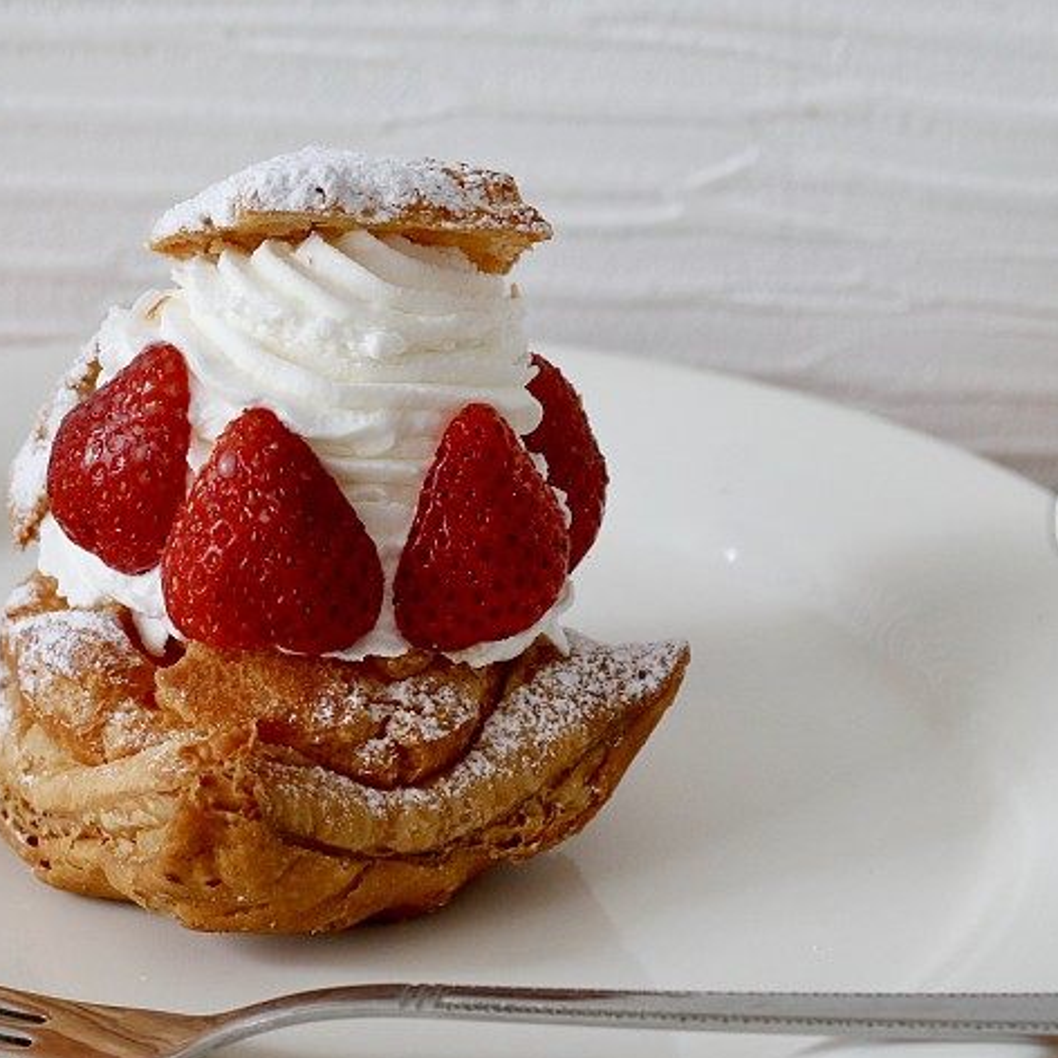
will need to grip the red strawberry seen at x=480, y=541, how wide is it Around 1.7 centimeters, I'd say.
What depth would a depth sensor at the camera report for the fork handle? Roughly 33.5 centimeters.
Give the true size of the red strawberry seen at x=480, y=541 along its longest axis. About 2.7 centimeters, I think.
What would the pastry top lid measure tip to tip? It's about 4.2 centimeters long.
